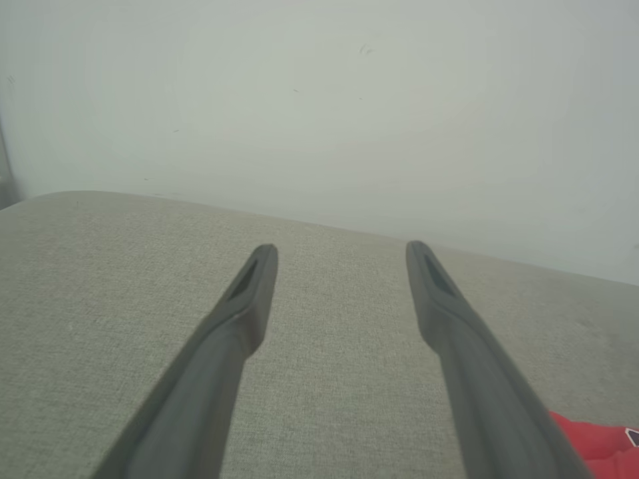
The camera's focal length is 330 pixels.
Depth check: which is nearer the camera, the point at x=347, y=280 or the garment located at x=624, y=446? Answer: the garment located at x=624, y=446
